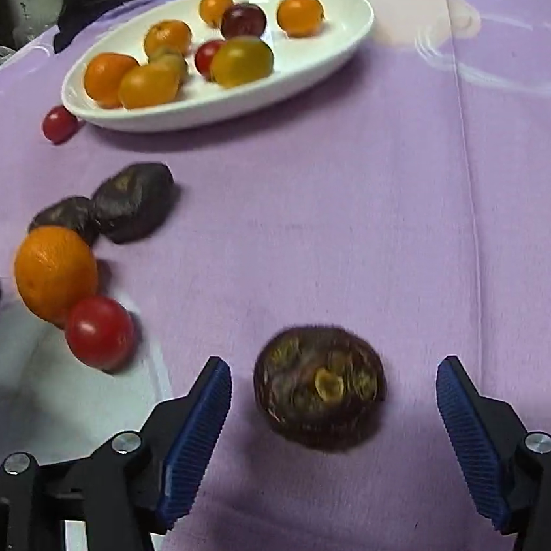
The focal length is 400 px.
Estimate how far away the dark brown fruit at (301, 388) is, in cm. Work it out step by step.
Actual span ≈ 4.2 cm
Edges: (254, 388), (386, 388)
Apparent span = 386 - 254 = 132 px
Distance = focal length · actual span / apparent span = 400 · 4.2 / 132 = 12.7 cm
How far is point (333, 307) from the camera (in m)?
0.158
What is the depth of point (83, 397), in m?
0.138
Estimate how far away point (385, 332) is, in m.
0.150
